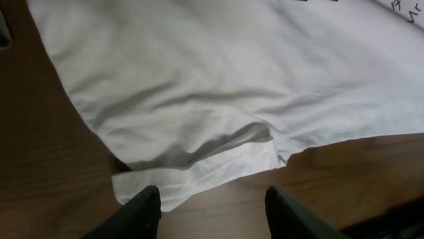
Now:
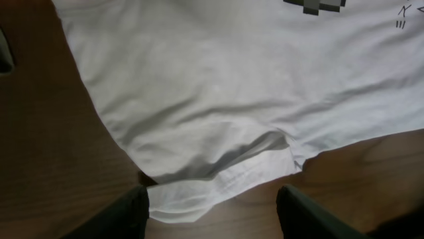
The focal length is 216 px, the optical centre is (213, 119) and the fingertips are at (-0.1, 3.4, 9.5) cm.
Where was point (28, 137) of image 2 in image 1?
[29, 116]
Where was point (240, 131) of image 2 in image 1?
[221, 120]
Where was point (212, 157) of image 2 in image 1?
[190, 146]
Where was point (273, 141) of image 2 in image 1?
[257, 133]
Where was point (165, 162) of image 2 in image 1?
[140, 149]
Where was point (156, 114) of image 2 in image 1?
[130, 97]
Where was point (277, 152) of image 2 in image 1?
[260, 144]
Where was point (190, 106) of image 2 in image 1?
[168, 91]
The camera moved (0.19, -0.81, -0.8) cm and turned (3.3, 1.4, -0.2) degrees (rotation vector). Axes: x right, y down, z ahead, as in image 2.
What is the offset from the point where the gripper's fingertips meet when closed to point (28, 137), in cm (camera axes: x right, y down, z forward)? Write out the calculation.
Match in image 1: (29, 116)
Lens distortion: small
With the camera's turn undone = (29, 116) rotated by (-3.3, -1.4, 0.2) degrees = (20, 128)
Parallax in y = 128 - 137 = -9 px, too small to triangulate
Depth by eye ≈ 18.0 cm
Right of the camera ≈ -15.7 cm
Down from the camera ≈ 1.5 cm
Offset = (right, down, depth) - fingertips = (-15.7, 1.5, 18.0) - (-0.1, 3.4, 9.5) = (-15.6, -1.9, 8.5) cm
Would closing now pinch that exact spot? no
